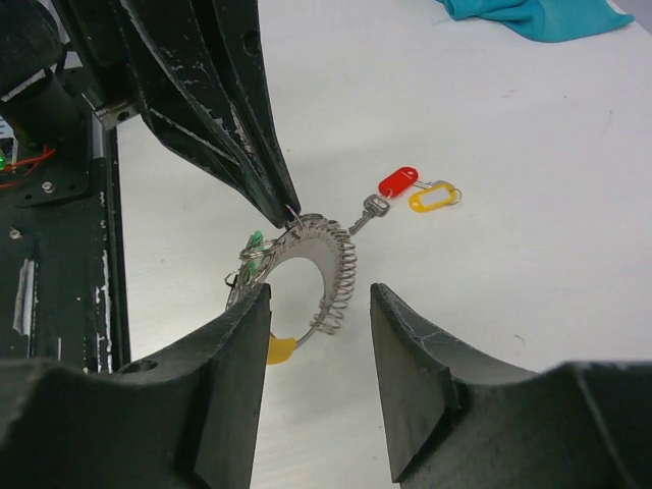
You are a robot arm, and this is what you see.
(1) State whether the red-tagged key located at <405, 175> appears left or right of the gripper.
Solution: Right
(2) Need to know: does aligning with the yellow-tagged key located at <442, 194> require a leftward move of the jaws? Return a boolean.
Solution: False
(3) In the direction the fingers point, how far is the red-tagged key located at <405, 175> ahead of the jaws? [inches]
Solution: 9.0 inches
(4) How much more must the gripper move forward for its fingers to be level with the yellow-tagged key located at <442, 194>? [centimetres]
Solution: 20.5 centimetres
